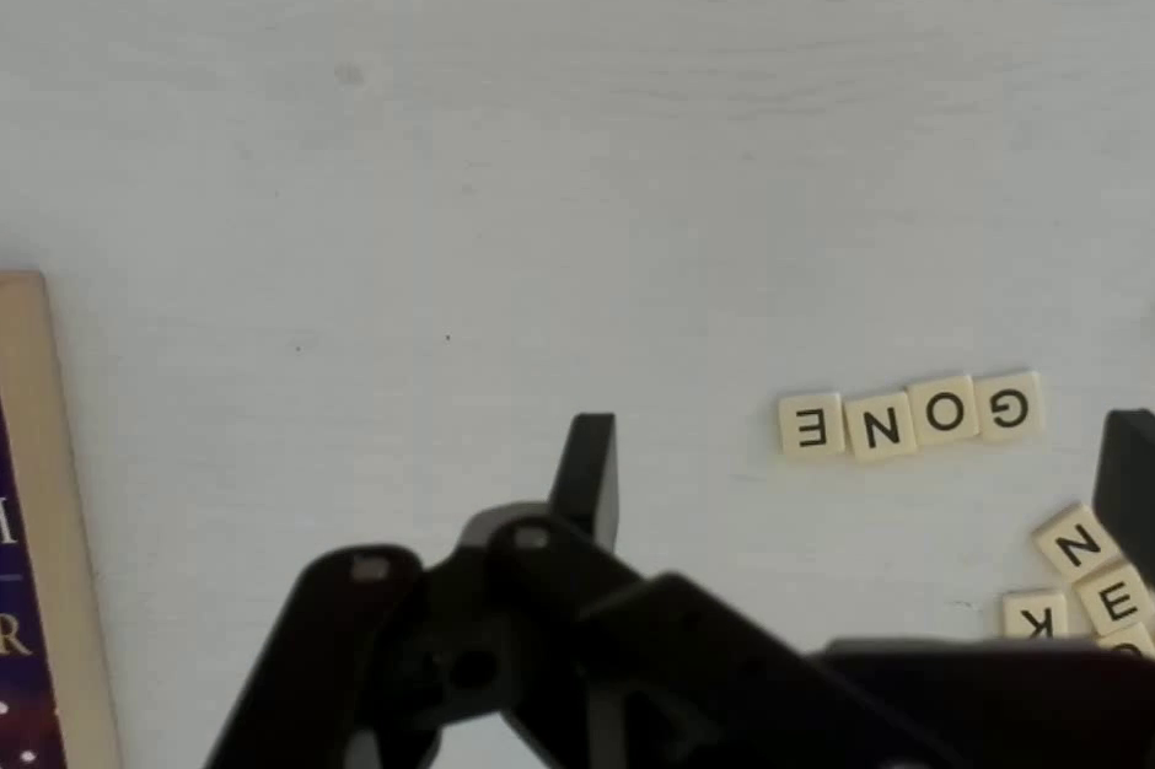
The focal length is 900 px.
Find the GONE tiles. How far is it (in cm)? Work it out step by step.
Location: (931, 413)
Endpoints: (779, 434), (1042, 402)
Span in pixels = sqrt((1042 - 779)^2 + (434 - 402)^2) = 265 px
Real span ≈ 7.7 cm
Distance = focal length * real span / span in pixels = 900 * 7.7 / 265 = 26.2 cm
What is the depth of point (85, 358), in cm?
27.6
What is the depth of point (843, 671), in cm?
9.1
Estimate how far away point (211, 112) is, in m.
0.257
